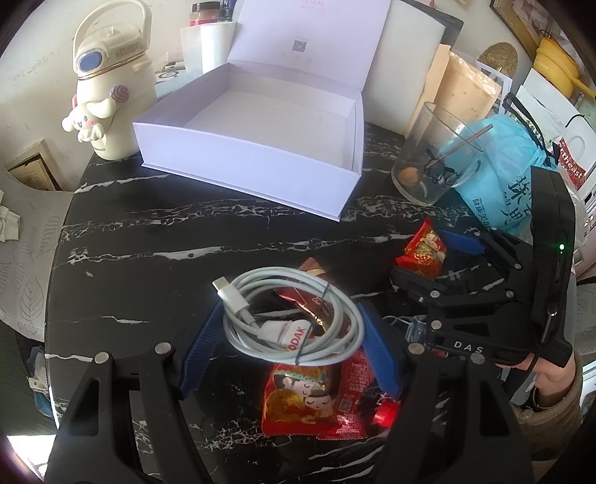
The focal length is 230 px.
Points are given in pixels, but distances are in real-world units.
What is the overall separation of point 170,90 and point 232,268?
0.999 feet

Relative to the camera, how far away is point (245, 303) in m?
0.110

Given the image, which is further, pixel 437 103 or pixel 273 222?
pixel 437 103

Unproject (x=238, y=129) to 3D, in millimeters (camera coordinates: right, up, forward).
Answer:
(-65, 138, 260)

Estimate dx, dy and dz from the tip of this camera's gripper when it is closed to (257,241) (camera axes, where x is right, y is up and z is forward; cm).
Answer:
(-2.7, 3.3, 5.7)

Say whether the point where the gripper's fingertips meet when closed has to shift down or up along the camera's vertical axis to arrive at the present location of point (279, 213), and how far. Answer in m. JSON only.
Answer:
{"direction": "up", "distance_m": 0.058}

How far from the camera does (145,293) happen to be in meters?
0.146

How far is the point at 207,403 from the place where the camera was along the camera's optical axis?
4.58 inches

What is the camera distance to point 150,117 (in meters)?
0.182

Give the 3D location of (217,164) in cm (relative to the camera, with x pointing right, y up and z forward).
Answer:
(-6.5, 6.7, 18.9)

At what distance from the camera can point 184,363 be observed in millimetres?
61

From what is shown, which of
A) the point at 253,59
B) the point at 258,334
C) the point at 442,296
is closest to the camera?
the point at 258,334

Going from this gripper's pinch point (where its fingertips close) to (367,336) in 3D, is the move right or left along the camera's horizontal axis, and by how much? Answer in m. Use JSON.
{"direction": "right", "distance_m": 0.034}

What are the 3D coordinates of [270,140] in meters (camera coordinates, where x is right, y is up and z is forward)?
(-0.023, 0.118, 0.256)

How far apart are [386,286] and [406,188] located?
0.412 feet

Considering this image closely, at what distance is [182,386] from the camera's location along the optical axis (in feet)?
0.177

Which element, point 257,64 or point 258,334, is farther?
point 257,64

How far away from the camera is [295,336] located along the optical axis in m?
0.096

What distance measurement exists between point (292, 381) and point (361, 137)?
0.214 metres

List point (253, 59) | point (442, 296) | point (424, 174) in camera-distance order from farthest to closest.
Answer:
point (253, 59) > point (424, 174) > point (442, 296)

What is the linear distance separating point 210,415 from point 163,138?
229 millimetres

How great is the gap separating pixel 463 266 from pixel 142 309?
32.9 centimetres

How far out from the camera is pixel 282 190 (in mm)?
199

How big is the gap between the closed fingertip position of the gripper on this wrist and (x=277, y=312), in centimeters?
3.6

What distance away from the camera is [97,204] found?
17.5cm

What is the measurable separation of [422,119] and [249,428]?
0.307 metres

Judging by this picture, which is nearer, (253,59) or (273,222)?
(273,222)
